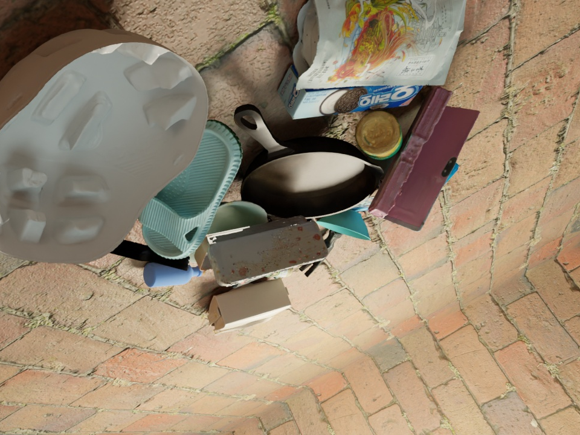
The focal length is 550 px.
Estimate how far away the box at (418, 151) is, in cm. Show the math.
Edge pixels: (450, 91), (381, 217)
True span ≈ 24.5 cm
Apparent span = sqrt((450 - 381)^2 + (217 - 91)^2) = 144 px
Distance from the camera = focal length * true span / apparent span = 550 * 24.5 / 144 = 93.6 cm
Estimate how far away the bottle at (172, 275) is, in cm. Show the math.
Edge pixels: (143, 269), (202, 274)
True span ≈ 11.7 cm
Apparent span = sqrt((202 - 143)^2 + (274 - 269)^2) = 59 px
Distance from the camera = focal length * true span / apparent span = 550 * 11.7 / 59 = 109.1 cm
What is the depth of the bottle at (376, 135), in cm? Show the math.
Edge pixels: (378, 110), (378, 160)
True span ≈ 8.2 cm
Apparent span = 160 - 110 = 50 px
Distance from the camera = focal length * true span / apparent span = 550 * 8.2 / 50 = 90.2 cm
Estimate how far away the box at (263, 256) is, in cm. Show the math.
Edge pixels: (199, 266), (323, 238)
True span ≈ 22.5 cm
Apparent span = sqrt((323 - 199)^2 + (266 - 238)^2) = 127 px
Distance from the camera = focal length * true span / apparent span = 550 * 22.5 / 127 = 97.4 cm
